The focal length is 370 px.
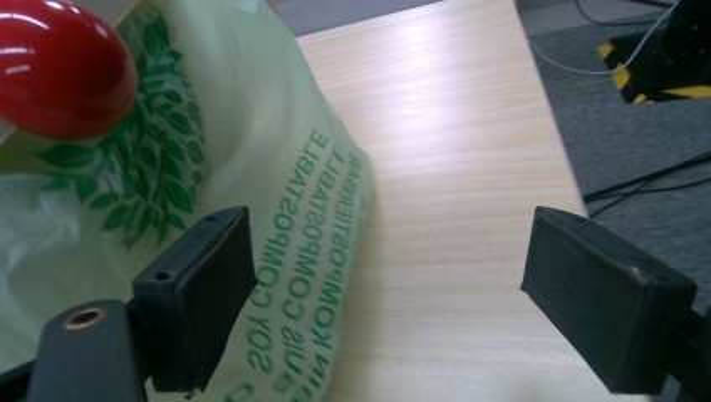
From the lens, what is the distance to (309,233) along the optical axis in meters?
0.171

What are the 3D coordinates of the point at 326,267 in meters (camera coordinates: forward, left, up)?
(0.173, 0.014, -0.031)

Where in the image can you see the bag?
(277, 218)

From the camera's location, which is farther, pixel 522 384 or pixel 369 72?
pixel 369 72

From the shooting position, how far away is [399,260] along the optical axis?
0.185 metres

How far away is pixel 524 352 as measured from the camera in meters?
0.143

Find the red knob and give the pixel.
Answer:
[64,67]

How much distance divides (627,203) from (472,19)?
0.801 meters

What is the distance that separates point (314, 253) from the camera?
0.170m

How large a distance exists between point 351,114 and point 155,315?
23.4 cm

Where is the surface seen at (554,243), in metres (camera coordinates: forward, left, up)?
(0.085, -0.047, -0.010)

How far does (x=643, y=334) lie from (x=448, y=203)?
0.137 meters

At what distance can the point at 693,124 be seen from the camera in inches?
37.77

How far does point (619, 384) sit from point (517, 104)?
200 mm

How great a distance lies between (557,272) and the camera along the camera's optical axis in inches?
3.30

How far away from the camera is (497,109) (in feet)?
0.773

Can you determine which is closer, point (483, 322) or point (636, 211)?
point (483, 322)

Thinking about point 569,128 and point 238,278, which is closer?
point 238,278

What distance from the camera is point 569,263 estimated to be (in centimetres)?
8.0
